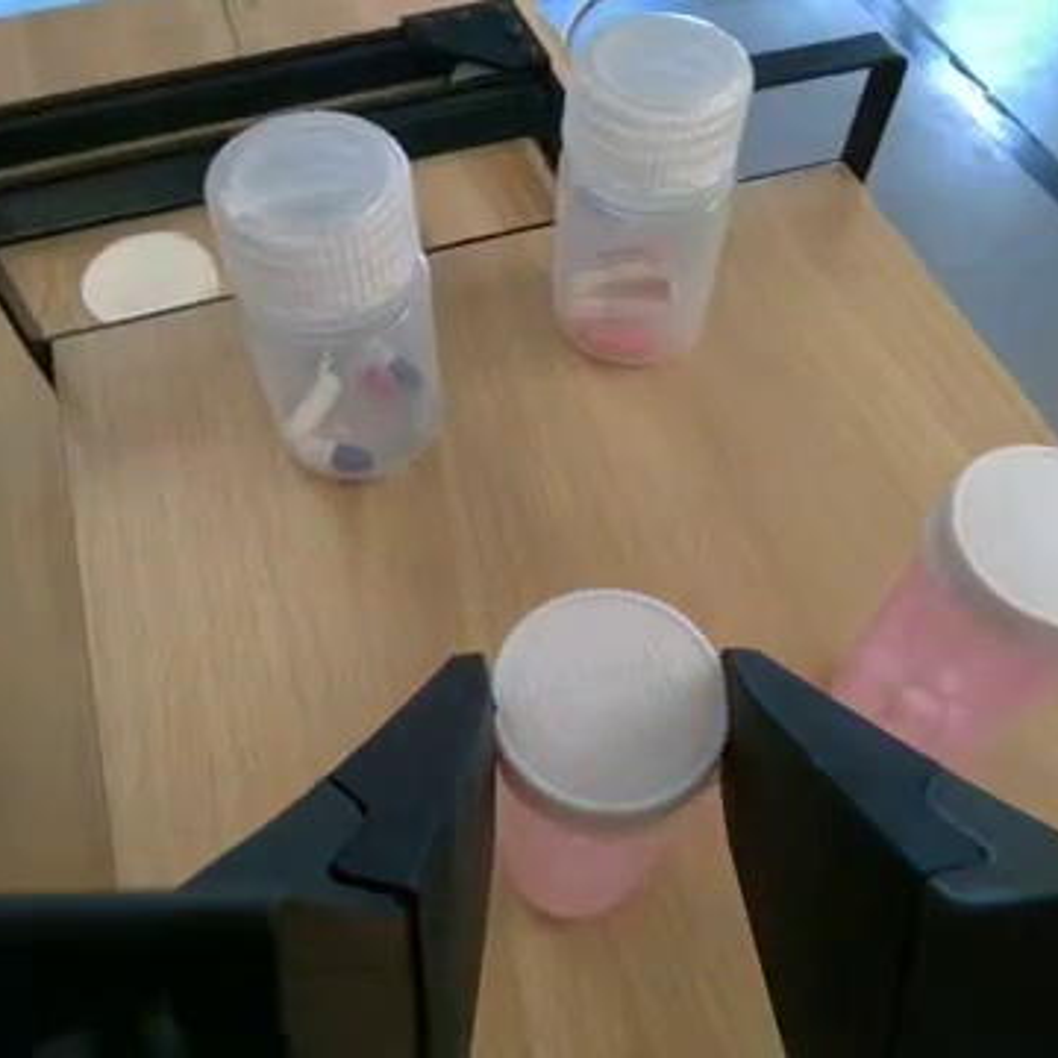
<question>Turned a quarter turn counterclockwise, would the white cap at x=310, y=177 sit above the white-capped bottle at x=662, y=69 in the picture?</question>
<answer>No</answer>
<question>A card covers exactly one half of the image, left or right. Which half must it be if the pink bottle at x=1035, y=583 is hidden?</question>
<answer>Right</answer>
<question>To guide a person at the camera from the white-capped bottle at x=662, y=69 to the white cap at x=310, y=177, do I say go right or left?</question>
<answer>Left</answer>
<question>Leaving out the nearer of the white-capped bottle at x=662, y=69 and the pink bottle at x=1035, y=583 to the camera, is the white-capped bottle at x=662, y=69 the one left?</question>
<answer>Yes</answer>
